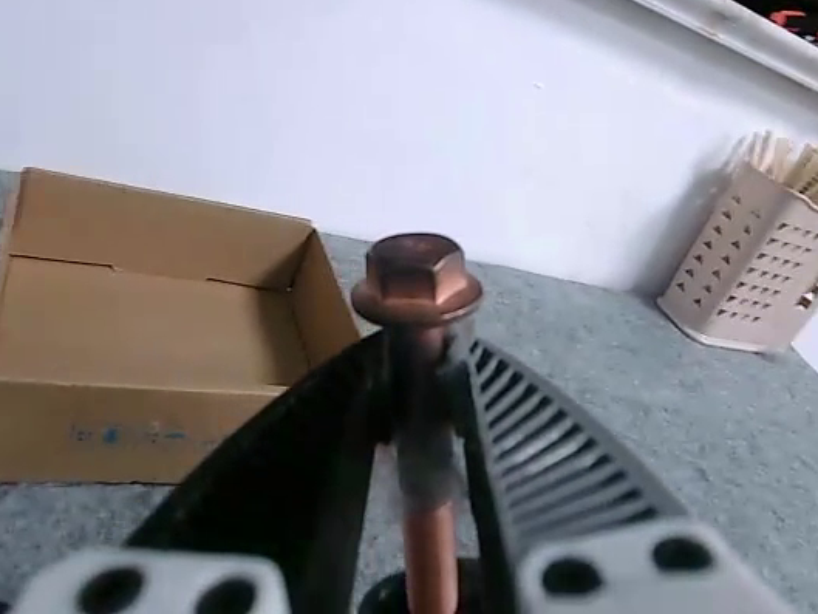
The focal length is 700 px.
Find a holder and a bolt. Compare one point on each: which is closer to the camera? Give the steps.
Holder: at (766, 259), depth ≈ 62.0 cm
Bolt: at (419, 280), depth ≈ 10.4 cm
Compare the depths: 10.4 < 62.0
Closer to the camera: bolt
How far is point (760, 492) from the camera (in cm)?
46.5
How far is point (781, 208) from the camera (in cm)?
59.8
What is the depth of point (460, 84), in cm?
50.0
